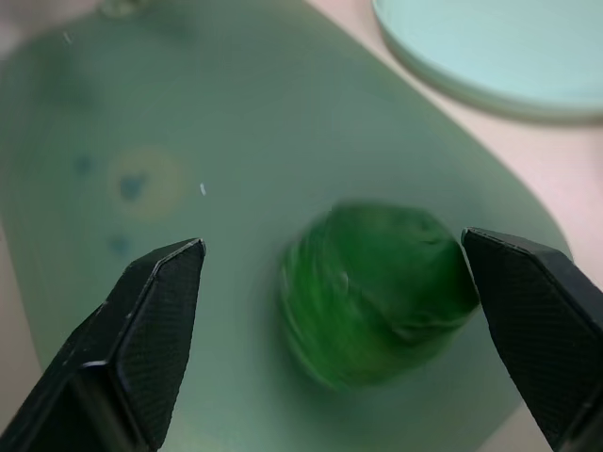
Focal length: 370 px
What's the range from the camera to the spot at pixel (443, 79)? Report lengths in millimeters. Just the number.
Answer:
209
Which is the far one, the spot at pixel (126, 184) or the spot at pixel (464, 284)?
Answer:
spot at pixel (126, 184)
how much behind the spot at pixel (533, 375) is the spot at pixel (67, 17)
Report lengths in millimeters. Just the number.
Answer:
183
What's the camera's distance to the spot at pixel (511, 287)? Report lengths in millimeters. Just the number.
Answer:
79
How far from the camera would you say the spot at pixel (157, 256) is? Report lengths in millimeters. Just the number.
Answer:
78
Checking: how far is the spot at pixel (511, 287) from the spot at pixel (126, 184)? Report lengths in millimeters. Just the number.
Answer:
167
